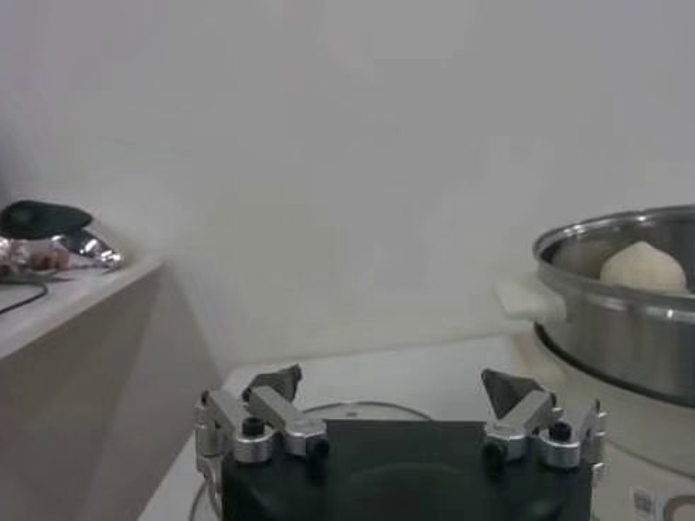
For the point at 541,288 and the point at 109,132, which is farther from the camera?
Answer: The point at 109,132
Distance of the point at 317,208 from the lens? A rough figure will do.
Answer: Roughly 0.72 m
Looking at this photo, what's the depth of the point at 399,63? A rough figure will do.
Answer: Roughly 0.65 m
Find which of the point at 313,324 and the point at 422,85 lies farther from the camera.
Answer: The point at 313,324
